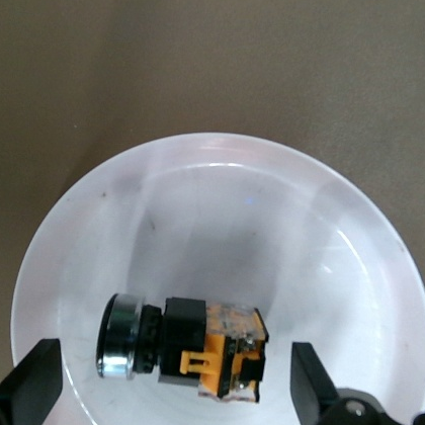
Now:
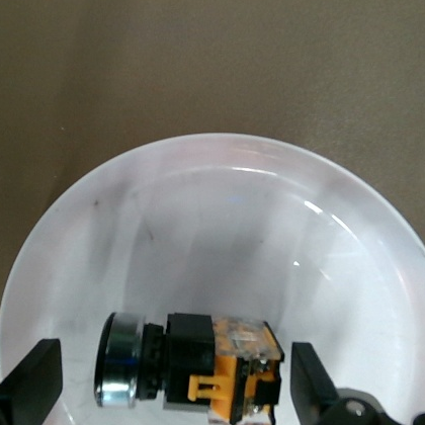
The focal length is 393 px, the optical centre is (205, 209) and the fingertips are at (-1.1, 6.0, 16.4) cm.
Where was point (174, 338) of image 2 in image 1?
[170, 318]
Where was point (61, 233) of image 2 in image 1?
[71, 221]
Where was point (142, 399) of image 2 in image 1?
[139, 372]
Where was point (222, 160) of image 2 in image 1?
[219, 158]
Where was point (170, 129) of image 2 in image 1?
[173, 127]
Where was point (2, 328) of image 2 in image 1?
[16, 306]
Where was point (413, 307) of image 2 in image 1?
[393, 298]
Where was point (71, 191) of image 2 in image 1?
[80, 183]
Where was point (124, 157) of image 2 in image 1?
[130, 153]
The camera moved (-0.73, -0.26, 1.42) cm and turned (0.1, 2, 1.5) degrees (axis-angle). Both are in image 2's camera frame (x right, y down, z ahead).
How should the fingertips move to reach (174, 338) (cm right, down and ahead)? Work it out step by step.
Match in image 1: (170, 318)
Lens distortion: small
Without the rotation = (170, 318) rotated by (-0.1, -2, -1.5) degrees = (159, 320)
Parallax in y = 320 - 338 = -18 px
Pixels from centre = 320 - 209 = 111 px
Depth = (focal length · move down - pixels from centre · move ahead) / parallax = (393 · (-0.26) - 111 · 1.42) / (-18) = (-102.18 - 157.62) / (-18) = -259.8 / (-18) = 14.4 cm
Right of the camera = (x - centre x) · depth / focal length = (174 - 205) · 14.4 / 393 = -1.1 cm
Down from the camera = (y - centre y) · depth / focal length = (338 - 209) · 14.4 / 393 = 4.7 cm
Offset = (right, down, depth) - fingertips = (-1.1, 4.7, 14.4) - (-1.1, 6.0, 16.4) = (0.0, -1.3, -2.0) cm
Between the fingers? maybe
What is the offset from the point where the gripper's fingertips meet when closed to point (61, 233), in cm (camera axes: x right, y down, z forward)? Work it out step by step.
Match in image 1: (71, 221)
Lens distortion: small
Without the rotation = (71, 221) rotated by (-0.1, -2, -1.5) degrees = (56, 226)
Parallax in y = 226 - 233 = -7 px, too small to triangulate
Depth ≈ 16.6 cm
Right of the camera = (x - centre x) · depth / focal length = (61 - 205) · 16.6 / 393 = -6.1 cm
Down from the camera = (y - centre y) · depth / focal length = (233 - 209) · 16.6 / 393 = 1.0 cm
Offset = (right, down, depth) - fingertips = (-6.1, 1.0, 16.6) - (-1.1, 6.0, 16.4) = (-5.0, -5.0, 0.2) cm
Between the fingers? no
